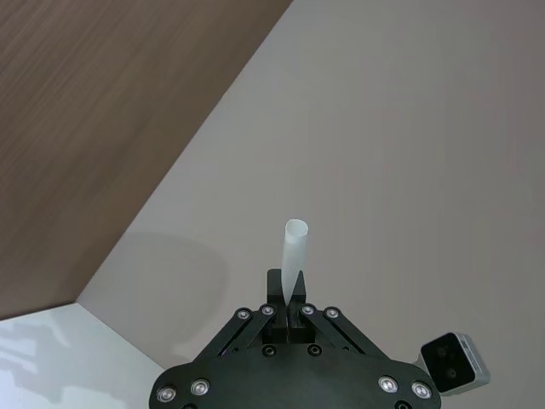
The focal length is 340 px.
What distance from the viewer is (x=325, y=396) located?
0.104 metres

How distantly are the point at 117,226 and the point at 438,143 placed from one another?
0.701 metres

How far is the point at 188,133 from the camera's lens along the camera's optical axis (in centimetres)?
73.7

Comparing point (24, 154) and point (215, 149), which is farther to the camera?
point (215, 149)

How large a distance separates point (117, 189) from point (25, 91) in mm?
294

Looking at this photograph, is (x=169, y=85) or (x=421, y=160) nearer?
(x=169, y=85)

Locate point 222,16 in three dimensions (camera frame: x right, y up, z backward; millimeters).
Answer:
(-84, 327, -573)

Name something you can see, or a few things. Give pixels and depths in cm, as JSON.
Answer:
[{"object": "straw", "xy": [291, 256], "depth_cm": 15.3}]

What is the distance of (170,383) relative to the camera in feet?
0.347

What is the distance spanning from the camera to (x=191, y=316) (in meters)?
0.737

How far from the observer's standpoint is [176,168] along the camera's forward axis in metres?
0.762

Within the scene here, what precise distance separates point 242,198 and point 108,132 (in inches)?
12.48

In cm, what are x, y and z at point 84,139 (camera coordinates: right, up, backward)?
(-26.2, 9.4, -46.6)

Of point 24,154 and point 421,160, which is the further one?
point 421,160

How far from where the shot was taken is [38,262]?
54.5 cm

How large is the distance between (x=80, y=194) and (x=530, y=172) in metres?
0.854

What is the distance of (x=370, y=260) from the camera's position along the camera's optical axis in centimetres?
70.0

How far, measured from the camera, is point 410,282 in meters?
0.688
